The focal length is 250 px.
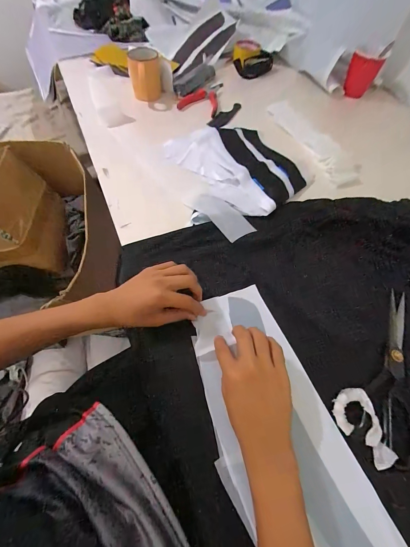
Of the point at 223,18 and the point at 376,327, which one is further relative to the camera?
the point at 223,18

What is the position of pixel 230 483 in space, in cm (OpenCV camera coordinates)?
(2.9, 23.8, 28.2)

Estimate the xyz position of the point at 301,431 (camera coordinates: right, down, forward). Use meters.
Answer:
(0.122, 0.200, 0.313)

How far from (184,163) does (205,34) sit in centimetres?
58.7

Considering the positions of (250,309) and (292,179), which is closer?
(250,309)

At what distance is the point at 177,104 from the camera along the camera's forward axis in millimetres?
673

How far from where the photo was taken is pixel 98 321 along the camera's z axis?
1.081ft

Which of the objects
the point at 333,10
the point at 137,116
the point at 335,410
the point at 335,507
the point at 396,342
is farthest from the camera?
the point at 333,10

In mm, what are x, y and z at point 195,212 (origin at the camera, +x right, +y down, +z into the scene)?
(-18, -119, 486)

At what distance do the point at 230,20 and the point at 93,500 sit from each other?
1.235m

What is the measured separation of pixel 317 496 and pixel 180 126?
766mm

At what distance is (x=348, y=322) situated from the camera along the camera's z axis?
1.369 feet

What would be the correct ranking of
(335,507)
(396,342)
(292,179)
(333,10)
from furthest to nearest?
(333,10) → (292,179) → (396,342) → (335,507)

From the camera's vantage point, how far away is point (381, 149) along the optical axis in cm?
71.6

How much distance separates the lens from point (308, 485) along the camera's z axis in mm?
283

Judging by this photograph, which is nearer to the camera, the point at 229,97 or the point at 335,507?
the point at 335,507

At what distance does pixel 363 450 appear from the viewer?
0.298m

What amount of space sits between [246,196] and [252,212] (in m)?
0.045

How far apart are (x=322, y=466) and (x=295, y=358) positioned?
4.83 inches

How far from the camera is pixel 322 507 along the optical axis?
272 millimetres

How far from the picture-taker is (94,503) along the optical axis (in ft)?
0.960

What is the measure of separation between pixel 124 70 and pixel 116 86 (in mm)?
56

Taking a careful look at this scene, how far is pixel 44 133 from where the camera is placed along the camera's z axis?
3.969ft
